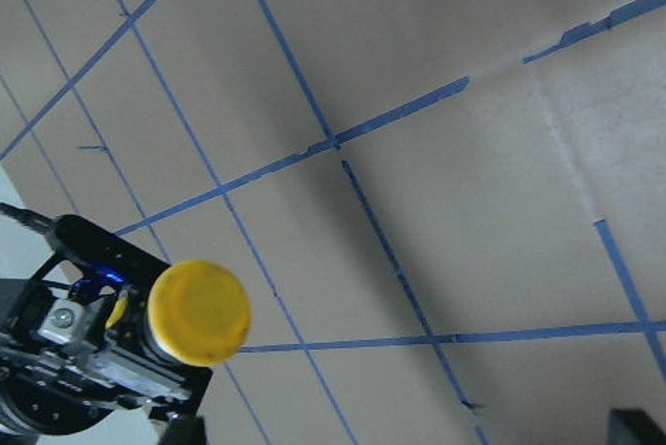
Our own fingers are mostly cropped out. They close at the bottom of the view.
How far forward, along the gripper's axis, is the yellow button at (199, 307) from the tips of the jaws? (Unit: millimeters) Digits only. 183
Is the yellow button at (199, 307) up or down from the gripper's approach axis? down
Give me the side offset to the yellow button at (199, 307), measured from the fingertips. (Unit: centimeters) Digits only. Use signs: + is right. -9.4
